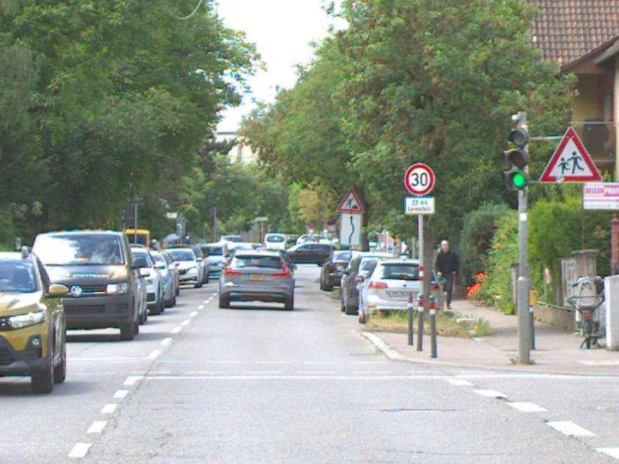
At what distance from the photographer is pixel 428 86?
55626mm

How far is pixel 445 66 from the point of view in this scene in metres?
55.6

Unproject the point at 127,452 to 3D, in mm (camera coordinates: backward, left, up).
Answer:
(-21596, 1343, -1616)

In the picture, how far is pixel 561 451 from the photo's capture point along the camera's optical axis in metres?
22.8

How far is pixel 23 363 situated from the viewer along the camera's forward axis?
30.7 meters

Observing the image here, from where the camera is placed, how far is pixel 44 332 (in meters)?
30.7

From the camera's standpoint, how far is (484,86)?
5539cm

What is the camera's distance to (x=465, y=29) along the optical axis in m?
56.5

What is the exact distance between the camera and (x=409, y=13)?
2194 inches

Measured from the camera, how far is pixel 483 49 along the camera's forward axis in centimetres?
5522
